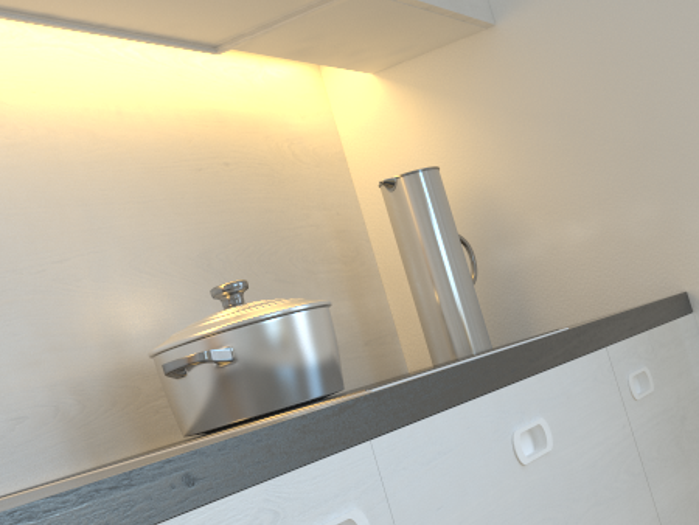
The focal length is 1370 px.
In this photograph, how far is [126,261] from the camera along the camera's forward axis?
2.05 meters

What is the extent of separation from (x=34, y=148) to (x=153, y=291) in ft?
0.95

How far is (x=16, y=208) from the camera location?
1861 millimetres

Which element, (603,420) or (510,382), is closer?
(510,382)

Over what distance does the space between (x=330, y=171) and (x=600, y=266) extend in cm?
57

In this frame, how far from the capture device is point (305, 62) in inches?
109

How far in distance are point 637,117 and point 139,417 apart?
1.13 m

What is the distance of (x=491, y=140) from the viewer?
2.68 m

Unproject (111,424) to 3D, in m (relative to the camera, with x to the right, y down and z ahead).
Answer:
(-0.33, 0.22, 1.90)

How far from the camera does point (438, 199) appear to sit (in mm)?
2523

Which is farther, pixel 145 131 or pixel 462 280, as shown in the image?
pixel 462 280

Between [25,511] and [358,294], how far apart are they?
6.07 feet

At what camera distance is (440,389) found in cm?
143

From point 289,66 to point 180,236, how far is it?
0.65 m

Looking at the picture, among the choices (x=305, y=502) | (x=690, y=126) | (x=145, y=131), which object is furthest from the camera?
(x=690, y=126)

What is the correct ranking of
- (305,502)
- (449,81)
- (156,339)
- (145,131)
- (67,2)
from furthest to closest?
1. (449,81)
2. (145,131)
3. (156,339)
4. (67,2)
5. (305,502)

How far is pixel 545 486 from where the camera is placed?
63.4 inches

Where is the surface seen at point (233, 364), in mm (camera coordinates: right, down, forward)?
(-152, 133, 1821)

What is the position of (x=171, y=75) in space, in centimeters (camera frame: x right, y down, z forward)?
(-30, -31, 231)

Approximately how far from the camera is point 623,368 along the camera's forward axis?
79.8 inches

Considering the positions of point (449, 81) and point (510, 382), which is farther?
point (449, 81)

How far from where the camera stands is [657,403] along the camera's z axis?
6.99ft

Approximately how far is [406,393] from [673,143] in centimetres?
133
